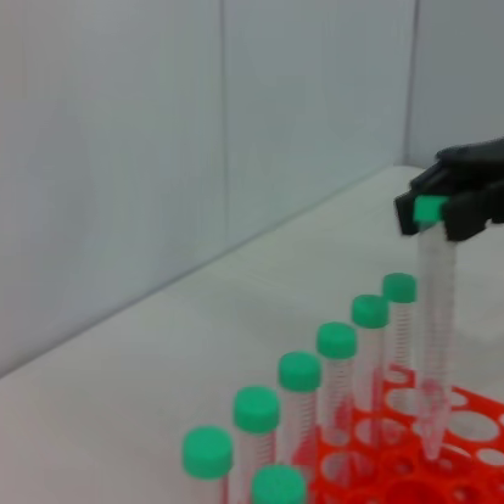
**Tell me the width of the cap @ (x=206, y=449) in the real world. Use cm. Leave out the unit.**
2

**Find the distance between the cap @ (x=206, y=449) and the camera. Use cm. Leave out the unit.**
30

